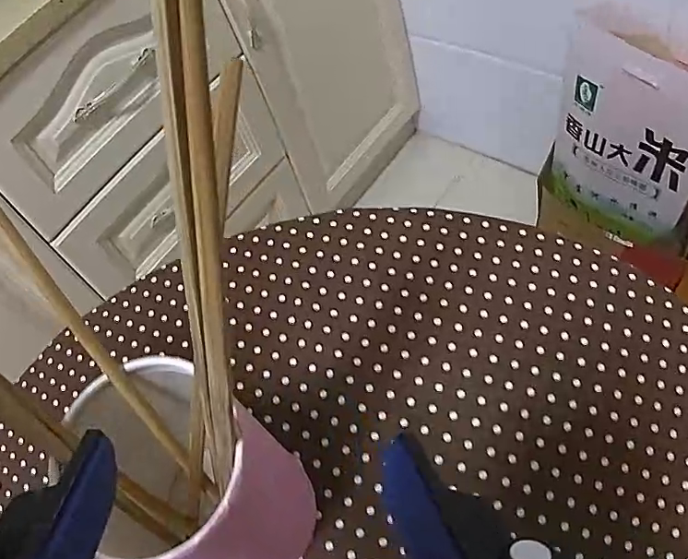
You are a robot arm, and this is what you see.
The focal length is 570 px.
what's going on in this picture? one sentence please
a gripper with blue fingertips is over a round table with a brown polka dot cover, near a pink cup holding wooden chopsticks, with cream cabinets and a bag with chinese writing in the background.
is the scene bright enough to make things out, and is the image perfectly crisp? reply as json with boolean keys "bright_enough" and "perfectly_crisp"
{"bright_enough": true, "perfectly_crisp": false}
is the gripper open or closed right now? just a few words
it's open
Could you work out the distance between the spot at column 33, row 523 and the spot at column 515, row 196? Report lengths in centimeters. A rough figure will do.
122 cm
How far does the spot at column 33, row 523 lie from the point of view of this shot? Report lengths in centimeters. A rough figure will do.
7 cm
